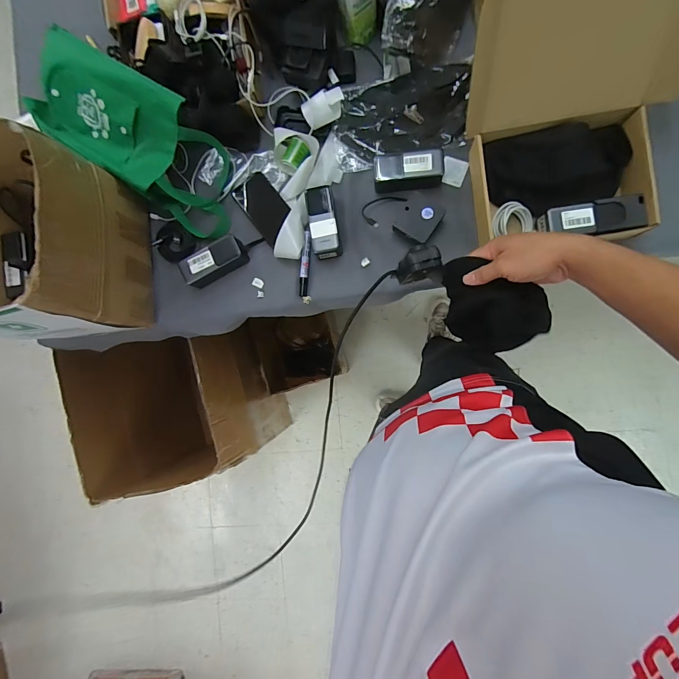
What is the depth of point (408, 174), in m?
0.63
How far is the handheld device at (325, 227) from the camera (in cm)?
66.6
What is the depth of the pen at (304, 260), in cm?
69.3
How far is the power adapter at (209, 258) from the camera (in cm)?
70.0
